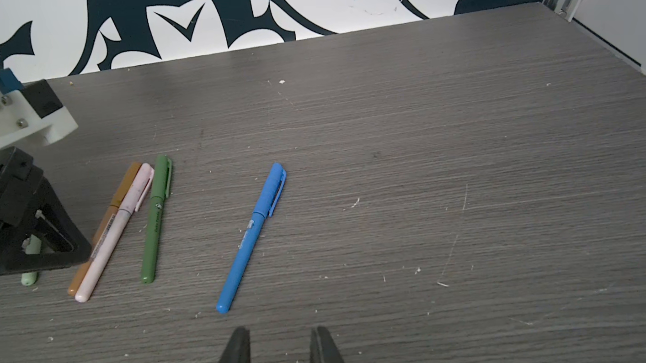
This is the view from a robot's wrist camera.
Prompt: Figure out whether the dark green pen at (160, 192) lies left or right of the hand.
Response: Left.

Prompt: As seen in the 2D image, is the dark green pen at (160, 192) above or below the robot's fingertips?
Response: Above.

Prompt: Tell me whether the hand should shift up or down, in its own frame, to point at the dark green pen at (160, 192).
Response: Down.

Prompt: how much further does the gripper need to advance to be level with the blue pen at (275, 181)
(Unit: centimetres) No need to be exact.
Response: Around 20 centimetres.

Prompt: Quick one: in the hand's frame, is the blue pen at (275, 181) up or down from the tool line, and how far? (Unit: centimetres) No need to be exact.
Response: 6 centimetres down.

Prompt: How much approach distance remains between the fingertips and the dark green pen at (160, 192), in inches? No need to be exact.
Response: Around 8 inches.

